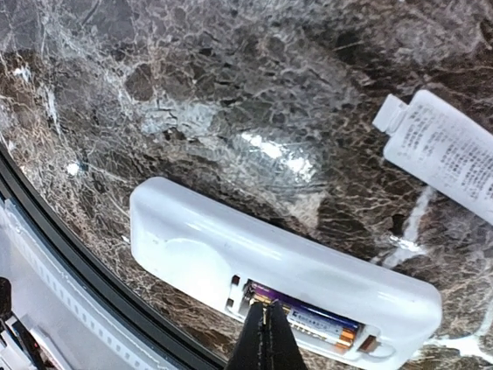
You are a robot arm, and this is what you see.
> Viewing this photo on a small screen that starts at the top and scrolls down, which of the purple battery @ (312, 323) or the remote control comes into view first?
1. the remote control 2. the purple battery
1
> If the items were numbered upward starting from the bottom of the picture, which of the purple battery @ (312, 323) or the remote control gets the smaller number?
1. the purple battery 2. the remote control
1
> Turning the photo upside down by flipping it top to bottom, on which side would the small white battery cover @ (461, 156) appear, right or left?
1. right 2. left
1
